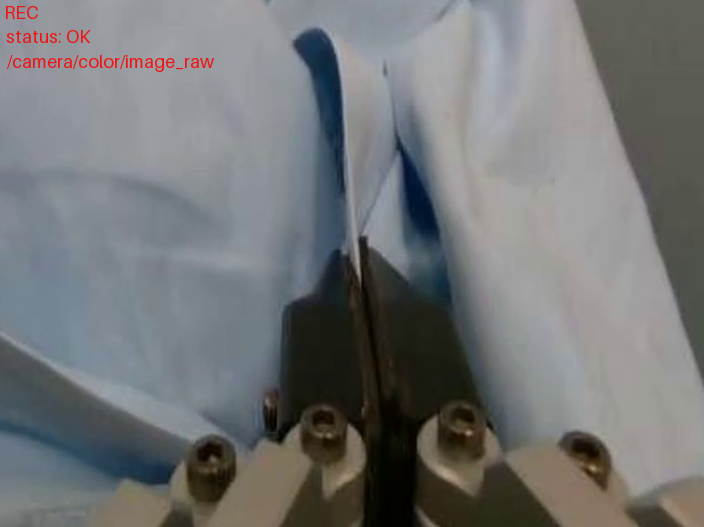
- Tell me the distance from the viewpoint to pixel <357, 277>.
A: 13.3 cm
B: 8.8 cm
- A
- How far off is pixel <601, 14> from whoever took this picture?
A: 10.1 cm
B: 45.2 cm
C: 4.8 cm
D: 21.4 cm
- B
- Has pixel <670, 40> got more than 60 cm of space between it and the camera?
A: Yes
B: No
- B
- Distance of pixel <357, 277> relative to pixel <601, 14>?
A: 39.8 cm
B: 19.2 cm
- A
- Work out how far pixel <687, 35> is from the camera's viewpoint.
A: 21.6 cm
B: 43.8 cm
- B
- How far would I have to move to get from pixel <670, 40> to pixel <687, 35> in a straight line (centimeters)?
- 1.1 cm
